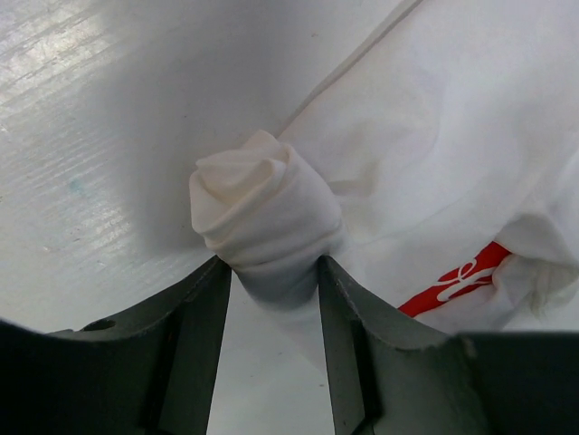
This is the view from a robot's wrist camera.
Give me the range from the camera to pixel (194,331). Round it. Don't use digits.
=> nine centimetres
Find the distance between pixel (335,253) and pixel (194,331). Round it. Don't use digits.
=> eight centimetres
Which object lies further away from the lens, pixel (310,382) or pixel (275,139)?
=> pixel (310,382)
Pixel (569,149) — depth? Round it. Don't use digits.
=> nineteen centimetres
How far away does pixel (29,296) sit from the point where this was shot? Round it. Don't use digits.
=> fourteen centimetres
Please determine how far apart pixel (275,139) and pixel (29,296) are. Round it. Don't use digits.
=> twelve centimetres
